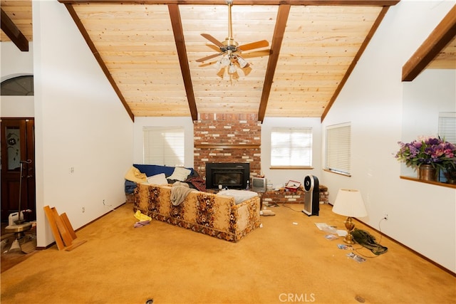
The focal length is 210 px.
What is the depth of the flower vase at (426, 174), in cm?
283.4
